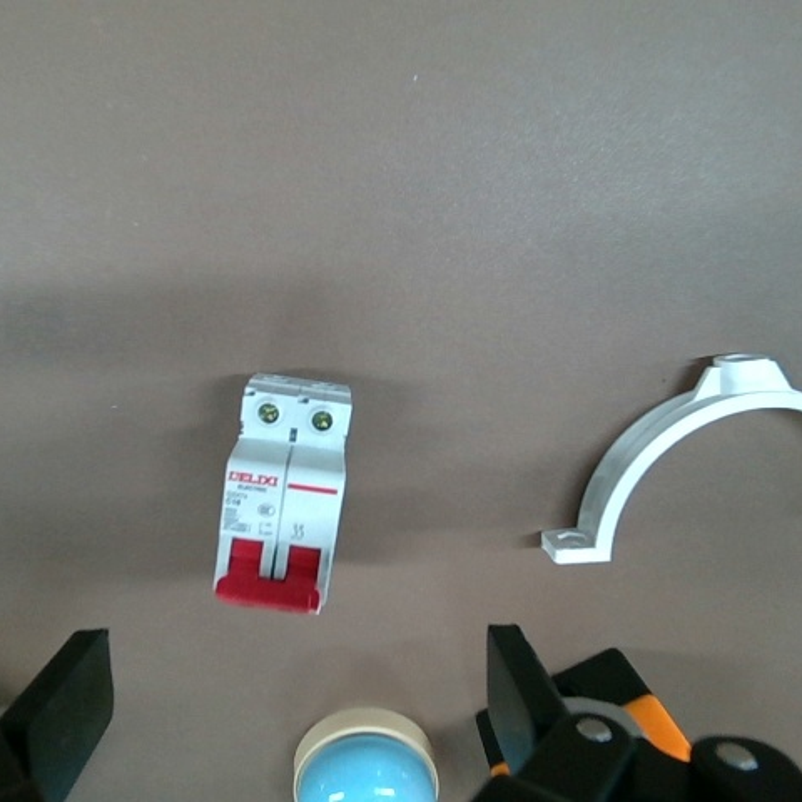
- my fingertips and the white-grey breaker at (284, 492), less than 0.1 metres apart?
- Yes
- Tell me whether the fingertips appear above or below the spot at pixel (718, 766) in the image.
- Above
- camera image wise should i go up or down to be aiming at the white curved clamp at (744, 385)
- Up
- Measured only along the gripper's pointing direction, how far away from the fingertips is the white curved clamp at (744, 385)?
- 0.081 metres
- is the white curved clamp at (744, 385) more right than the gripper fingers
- Yes
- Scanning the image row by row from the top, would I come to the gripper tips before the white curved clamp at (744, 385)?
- No
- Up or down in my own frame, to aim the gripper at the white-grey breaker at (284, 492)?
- Up
